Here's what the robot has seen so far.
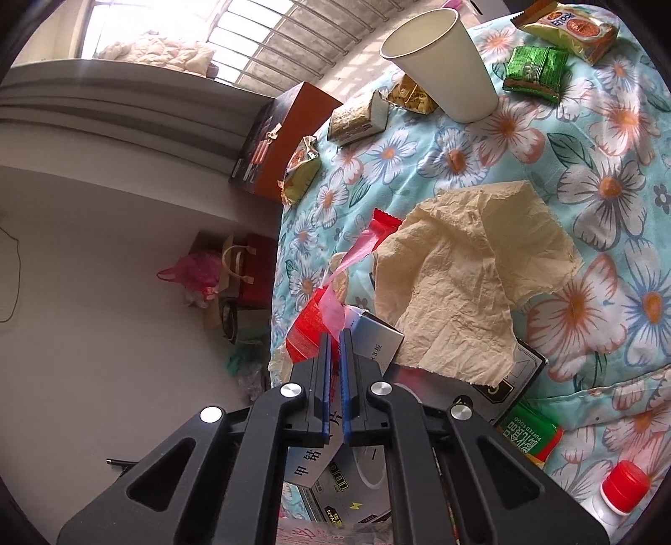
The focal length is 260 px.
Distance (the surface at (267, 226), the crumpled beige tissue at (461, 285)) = 1290 millimeters
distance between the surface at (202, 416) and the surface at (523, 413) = 158 millimeters
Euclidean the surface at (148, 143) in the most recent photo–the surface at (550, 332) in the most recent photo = 1471 millimeters
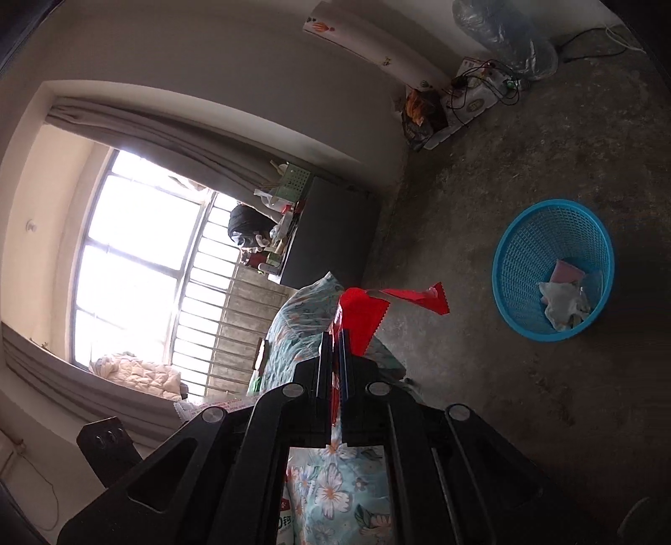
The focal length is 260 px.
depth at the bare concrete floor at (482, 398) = 555 millimeters
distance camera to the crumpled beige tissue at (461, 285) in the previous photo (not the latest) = 128 millimeters
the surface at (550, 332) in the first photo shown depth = 107 millimeters
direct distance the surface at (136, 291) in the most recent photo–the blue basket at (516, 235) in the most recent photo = 3035 millimeters
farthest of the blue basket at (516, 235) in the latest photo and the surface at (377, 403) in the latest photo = The blue basket at (516, 235) in the latest photo
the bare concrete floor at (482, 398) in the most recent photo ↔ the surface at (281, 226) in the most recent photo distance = 1166 millimeters
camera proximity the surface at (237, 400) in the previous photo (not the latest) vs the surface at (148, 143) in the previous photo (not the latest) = The surface at (148, 143) in the previous photo (not the latest)
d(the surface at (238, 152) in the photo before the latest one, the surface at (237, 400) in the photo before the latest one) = 1468 millimeters
